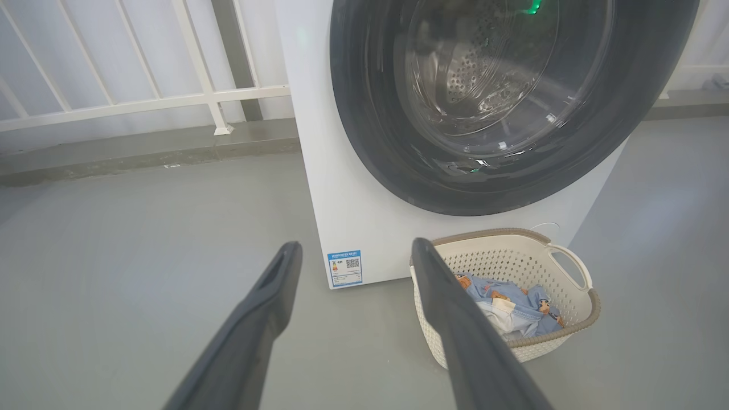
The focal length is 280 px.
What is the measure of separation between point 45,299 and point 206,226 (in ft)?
1.247

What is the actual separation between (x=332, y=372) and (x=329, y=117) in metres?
0.424

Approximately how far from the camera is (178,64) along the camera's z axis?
3.255ft

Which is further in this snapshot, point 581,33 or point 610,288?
point 610,288

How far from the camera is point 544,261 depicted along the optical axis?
1.735 feet

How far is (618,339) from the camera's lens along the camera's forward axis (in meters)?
0.500

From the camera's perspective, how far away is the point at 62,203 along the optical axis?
951 mm

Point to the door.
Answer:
(376, 130)

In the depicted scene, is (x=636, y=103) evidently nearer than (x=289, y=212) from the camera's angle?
Yes

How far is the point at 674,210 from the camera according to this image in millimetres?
781

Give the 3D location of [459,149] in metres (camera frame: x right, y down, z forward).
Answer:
(0.159, -0.081, 0.460)

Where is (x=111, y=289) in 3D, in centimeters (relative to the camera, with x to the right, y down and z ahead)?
(-58.8, 21.2, 64.7)

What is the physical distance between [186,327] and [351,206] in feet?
1.398

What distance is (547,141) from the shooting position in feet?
1.450

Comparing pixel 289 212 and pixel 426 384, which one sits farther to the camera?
pixel 289 212

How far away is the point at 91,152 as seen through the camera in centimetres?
106.9

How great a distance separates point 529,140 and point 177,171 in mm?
1192

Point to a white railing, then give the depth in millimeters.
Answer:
(142, 102), 1022 millimeters

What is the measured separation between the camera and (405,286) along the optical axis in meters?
0.620
